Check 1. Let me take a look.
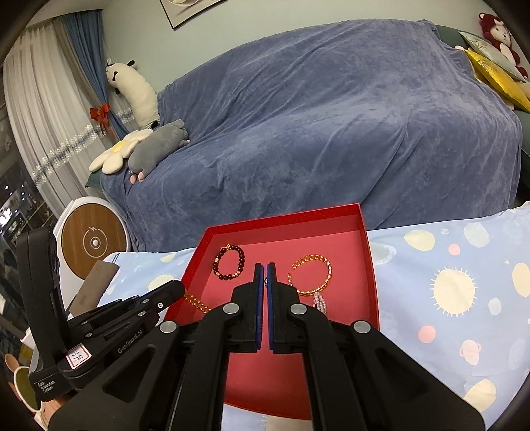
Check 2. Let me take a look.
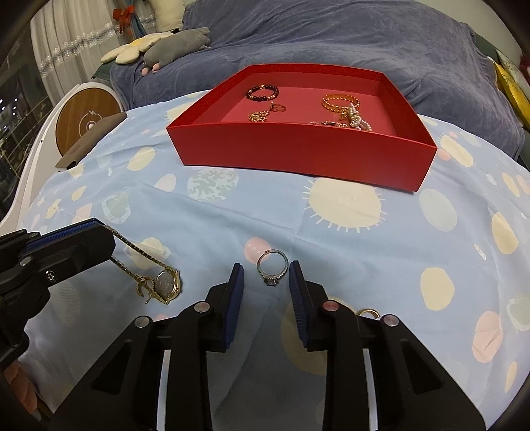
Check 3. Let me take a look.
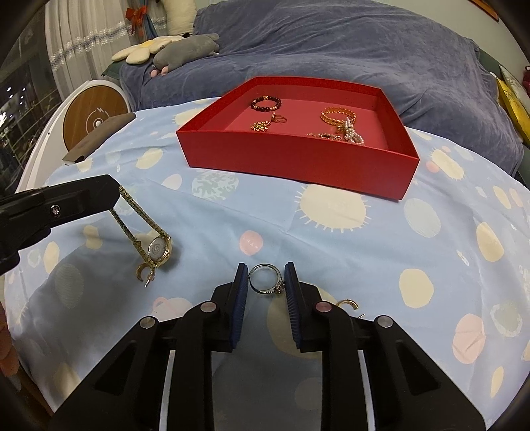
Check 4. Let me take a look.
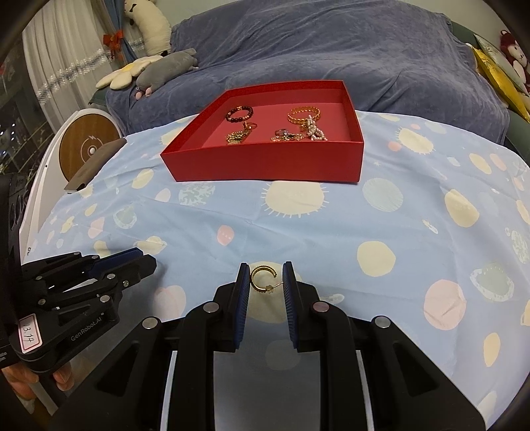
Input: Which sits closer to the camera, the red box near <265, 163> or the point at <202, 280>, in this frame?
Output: The point at <202, 280>.
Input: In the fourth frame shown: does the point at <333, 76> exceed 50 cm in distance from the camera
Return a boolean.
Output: True
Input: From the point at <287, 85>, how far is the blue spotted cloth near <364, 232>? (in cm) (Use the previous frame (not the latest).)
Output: 30.9 cm.
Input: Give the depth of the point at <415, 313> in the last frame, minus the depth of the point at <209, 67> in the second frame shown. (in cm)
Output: -56.3 cm.
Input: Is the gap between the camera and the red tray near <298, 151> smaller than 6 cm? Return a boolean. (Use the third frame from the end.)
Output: False
